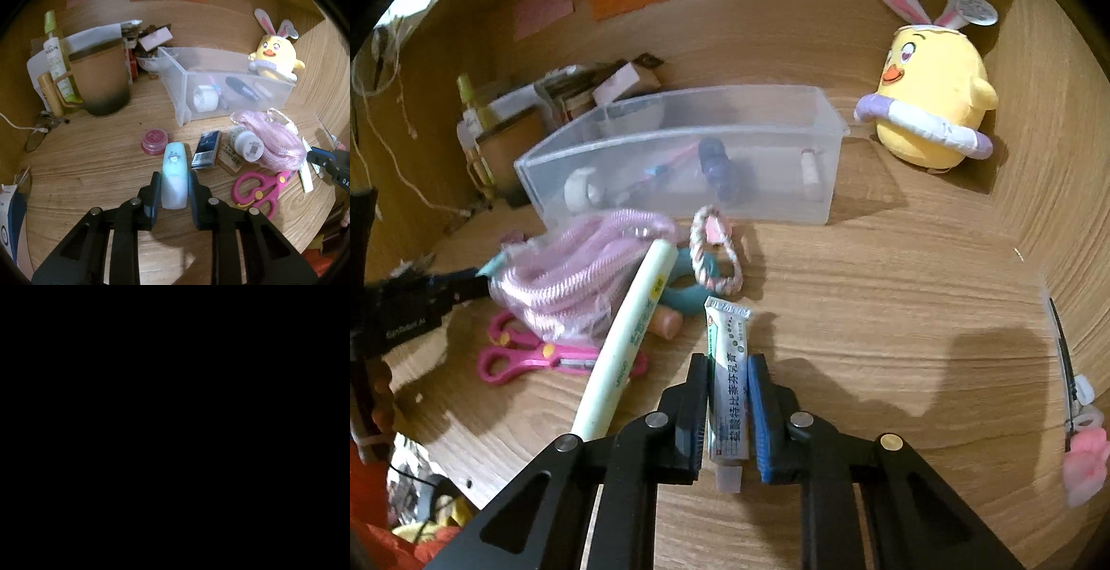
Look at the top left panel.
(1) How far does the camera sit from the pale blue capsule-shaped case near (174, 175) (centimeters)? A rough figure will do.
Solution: 11 centimetres
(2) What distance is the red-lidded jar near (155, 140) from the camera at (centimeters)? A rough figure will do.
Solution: 15 centimetres
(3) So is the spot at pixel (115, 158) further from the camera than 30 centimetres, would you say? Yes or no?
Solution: no
